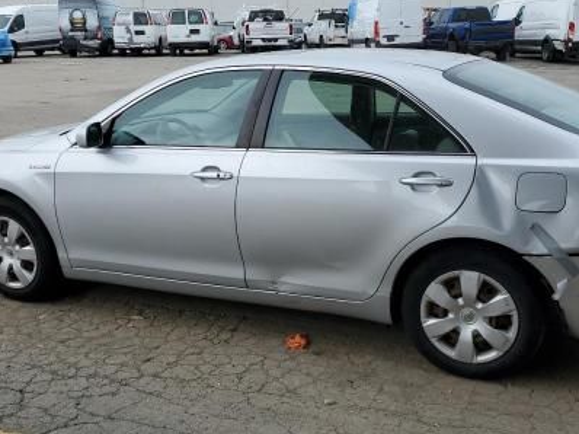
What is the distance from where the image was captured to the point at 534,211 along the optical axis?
139 inches

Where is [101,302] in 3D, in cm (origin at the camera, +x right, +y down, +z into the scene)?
(-119, 54, 519)

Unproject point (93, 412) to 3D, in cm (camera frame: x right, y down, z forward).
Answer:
(-89, 89, 370)

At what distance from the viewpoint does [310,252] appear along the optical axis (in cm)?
407

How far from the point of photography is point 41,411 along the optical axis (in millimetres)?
3736

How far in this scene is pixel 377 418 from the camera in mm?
3554

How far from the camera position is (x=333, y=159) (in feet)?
13.1

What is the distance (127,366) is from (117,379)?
0.16 metres

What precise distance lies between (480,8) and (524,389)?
27.5m

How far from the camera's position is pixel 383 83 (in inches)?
159

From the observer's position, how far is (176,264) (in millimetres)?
4495

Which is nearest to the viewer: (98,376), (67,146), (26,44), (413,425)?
(413,425)

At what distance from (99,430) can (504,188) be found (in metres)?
2.09

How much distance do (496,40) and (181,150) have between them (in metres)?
25.4

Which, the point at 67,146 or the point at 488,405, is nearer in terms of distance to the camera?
the point at 488,405

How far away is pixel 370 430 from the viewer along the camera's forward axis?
11.3 ft

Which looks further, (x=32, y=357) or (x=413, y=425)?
(x=32, y=357)

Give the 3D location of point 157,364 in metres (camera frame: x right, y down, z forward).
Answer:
(-0.68, 0.77, 4.21)

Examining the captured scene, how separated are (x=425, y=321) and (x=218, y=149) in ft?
4.69

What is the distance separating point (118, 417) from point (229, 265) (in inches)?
40.7

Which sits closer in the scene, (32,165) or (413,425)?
(413,425)

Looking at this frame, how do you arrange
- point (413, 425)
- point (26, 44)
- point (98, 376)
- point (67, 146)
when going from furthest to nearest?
1. point (26, 44)
2. point (67, 146)
3. point (98, 376)
4. point (413, 425)

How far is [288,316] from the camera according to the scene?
4852 millimetres
